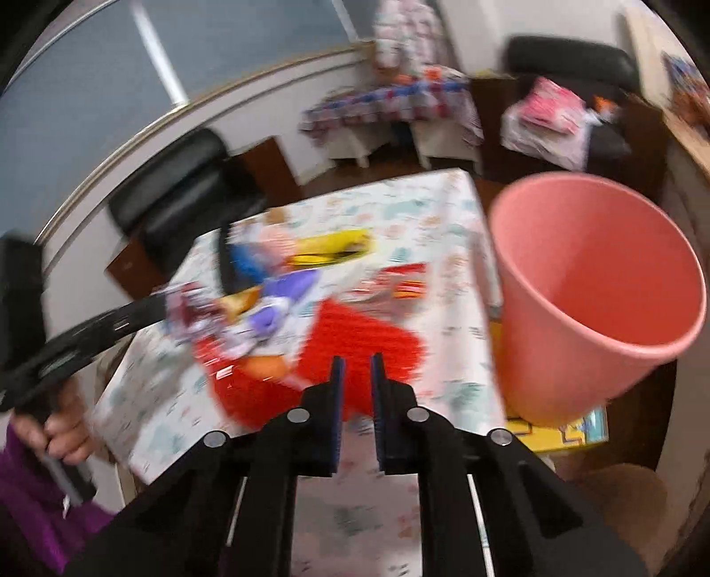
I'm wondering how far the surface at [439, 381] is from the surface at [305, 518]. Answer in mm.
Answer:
126 millimetres
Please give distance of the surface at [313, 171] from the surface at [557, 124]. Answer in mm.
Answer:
1745 millimetres
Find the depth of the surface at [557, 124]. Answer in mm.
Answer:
656 millimetres
